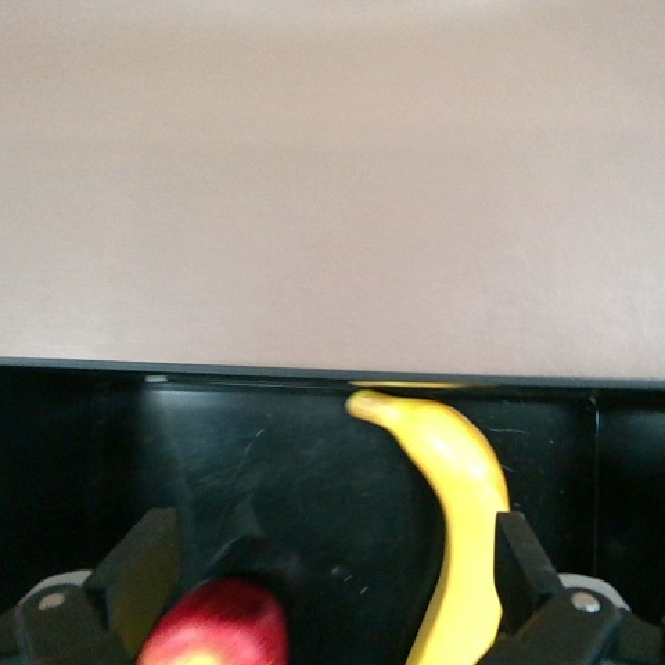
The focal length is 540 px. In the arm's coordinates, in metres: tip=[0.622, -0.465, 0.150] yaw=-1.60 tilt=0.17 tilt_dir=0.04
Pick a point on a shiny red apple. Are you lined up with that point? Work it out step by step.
Shiny red apple: pixel (220, 626)
Going straight down, the gripper lands at: (356, 466)
Offset right in the image ≈ -0.064 m
Offset up in the image ≈ -0.067 m
Image right, in the arm's axes = (cos(yaw), sin(yaw)) = (cos(-1.60), sin(-1.60)) = (-0.029, -1.000)
Image up, in the arm's axes = (-sin(yaw), cos(yaw)) = (1.000, -0.029)
Move = offset right × image right + offset up × image up = -0.064 × (-0.029, -1.000) + (-0.067) × (1.000, -0.029) = (-0.065, 0.066) m
New position = tip + move = (0.622, -0.465) + (-0.065, 0.066) = (0.557, -0.399) m
Distance to move = √((-0.065)² + 0.066²) = 0.093 m
Lined up (within 0.02 m)? 0.093 ≥ 0.02, so no
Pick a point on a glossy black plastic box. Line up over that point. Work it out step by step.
Glossy black plastic box: pixel (75, 457)
Going straight down, the gripper lands at: (356, 466)
Offset right in the image ≈ -0.157 m
Offset up in the image ≈ 0.009 m
Image right, in the arm's axes = (cos(yaw), sin(yaw)) = (cos(-1.60), sin(-1.60)) = (-0.029, -1.000)
Image up, in the arm's axes = (-sin(yaw), cos(yaw)) = (1.000, -0.029)
Move = offset right × image right + offset up × image up = -0.157 × (-0.029, -1.000) + 0.009 × (1.000, -0.029) = (0.014, 0.157) m
New position = tip + move = (0.622, -0.465) + (0.014, 0.157) = (0.636, -0.308) m
Distance to move = √(0.014² + 0.157²) = 0.158 m
Lined up before moving (within 0.02 m)? 0.158 ≥ 0.02, so no
